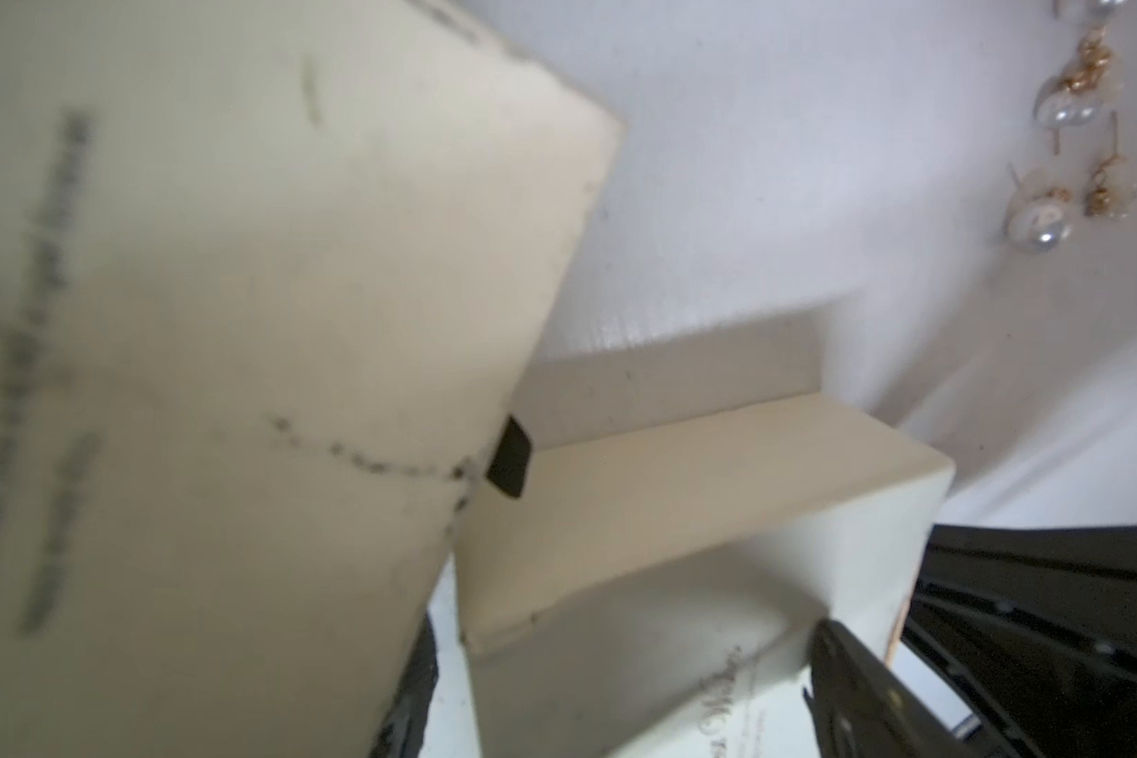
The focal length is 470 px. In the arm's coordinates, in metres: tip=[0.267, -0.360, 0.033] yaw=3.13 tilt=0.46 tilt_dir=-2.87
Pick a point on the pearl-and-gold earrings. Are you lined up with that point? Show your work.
Pearl-and-gold earrings: pixel (1040, 220)
Where the gripper would land: (619, 641)
Offset right in the image ≈ 0.112 m
Offset up in the image ≈ 0.075 m
Image right, in the arm's axes = (cos(yaw), sin(yaw)) = (cos(3.13), sin(3.13)) = (-1.000, 0.012)
Image up, in the arm's axes = (-sin(yaw), cos(yaw)) = (-0.012, -1.000)
Move = offset right × image right + offset up × image up = 0.112 × (-1.000, 0.012) + 0.075 × (-0.012, -1.000) = (-0.113, -0.074) m
Goal = tip + move = (0.267, -0.360) + (-0.113, -0.074) = (0.154, -0.434) m
Length of the move = √((-0.113)² + (-0.074)²) = 0.135 m
Lined up (within 0.02 m)? 0.135 ≥ 0.02, so no
